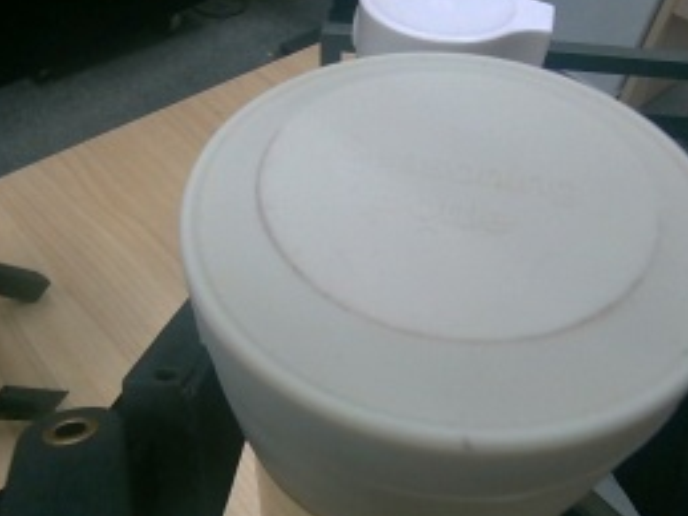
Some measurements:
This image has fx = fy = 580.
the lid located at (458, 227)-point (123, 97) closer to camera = the lid located at (458, 227)
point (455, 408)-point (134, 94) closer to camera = point (455, 408)
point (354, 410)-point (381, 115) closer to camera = point (354, 410)
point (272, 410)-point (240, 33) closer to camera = point (272, 410)
